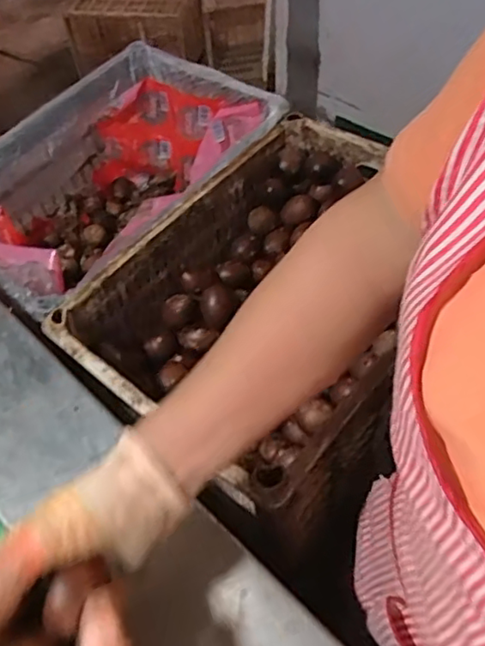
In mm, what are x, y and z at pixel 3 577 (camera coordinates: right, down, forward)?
(-120, 127, 312)

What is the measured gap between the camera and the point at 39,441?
1.654ft

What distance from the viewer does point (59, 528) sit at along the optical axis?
330 millimetres

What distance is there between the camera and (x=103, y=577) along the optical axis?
346mm

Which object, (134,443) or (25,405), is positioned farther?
(25,405)

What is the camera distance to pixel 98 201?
94.9cm

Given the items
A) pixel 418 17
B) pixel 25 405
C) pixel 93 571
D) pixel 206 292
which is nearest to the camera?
pixel 93 571

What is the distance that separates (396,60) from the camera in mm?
1367

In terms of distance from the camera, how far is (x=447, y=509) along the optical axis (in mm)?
384

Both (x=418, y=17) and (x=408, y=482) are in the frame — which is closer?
(x=408, y=482)

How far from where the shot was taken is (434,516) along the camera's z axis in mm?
399

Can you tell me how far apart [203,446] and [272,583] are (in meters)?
0.13

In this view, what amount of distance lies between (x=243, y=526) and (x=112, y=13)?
1.93 metres

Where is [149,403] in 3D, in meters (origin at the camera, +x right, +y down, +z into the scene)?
(-0.084, 0.071, 0.552)

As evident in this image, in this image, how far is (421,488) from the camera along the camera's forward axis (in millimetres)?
415

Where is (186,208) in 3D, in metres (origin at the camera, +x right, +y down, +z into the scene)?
(-0.066, -0.136, 0.701)

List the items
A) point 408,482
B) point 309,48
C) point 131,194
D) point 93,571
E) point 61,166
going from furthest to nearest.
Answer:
1. point 309,48
2. point 131,194
3. point 61,166
4. point 408,482
5. point 93,571

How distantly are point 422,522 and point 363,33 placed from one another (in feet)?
4.07

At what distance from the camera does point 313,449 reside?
0.52 metres

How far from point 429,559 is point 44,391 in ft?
1.07

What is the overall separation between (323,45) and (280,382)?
1.29 meters

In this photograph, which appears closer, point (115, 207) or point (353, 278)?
point (353, 278)

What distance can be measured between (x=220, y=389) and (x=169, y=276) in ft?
1.22
